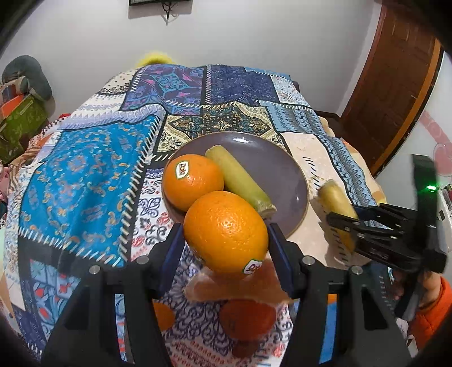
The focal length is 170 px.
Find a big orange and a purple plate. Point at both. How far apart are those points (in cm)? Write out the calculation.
Big orange: pixel (190, 176), depth ≈ 16.5 cm
Purple plate: pixel (273, 170), depth ≈ 25.3 cm
Gap across the image ≈ 10.6 cm
Depth gap = 25.3 - 16.5 = 8.8 cm
Total distance = sqrt(gap across the image^2 + depth gap^2) = sqrt(10.6^2 + 8.8^2) = 13.8 cm
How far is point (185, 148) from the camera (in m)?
0.252
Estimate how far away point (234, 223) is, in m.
0.096
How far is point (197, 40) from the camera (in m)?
0.877
